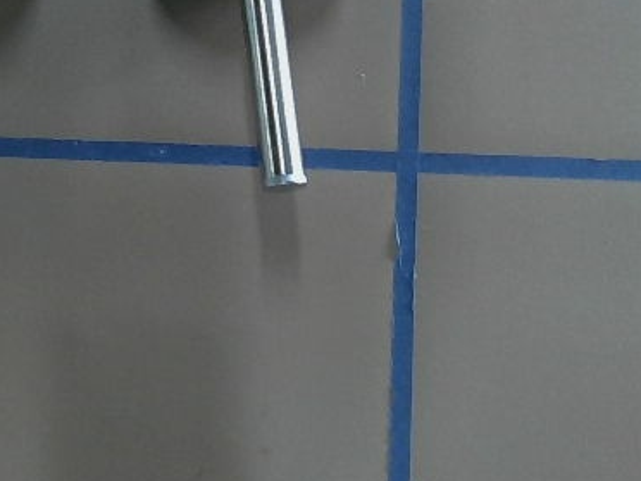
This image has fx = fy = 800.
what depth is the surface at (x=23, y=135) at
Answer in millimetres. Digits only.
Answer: 378
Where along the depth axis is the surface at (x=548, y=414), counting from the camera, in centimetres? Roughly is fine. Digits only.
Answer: 39
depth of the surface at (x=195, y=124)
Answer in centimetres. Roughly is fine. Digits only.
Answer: 38
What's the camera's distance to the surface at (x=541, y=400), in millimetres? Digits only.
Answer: 388
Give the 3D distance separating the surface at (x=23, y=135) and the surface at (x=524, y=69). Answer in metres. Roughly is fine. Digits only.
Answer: 0.25
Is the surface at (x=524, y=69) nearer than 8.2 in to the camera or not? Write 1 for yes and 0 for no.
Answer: 0
